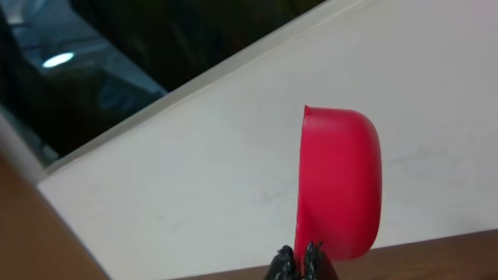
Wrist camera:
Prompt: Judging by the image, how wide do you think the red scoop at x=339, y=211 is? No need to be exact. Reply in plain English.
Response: Best guess: 3 centimetres.

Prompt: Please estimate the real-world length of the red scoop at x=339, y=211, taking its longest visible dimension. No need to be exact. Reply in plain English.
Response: It's 5 centimetres long.

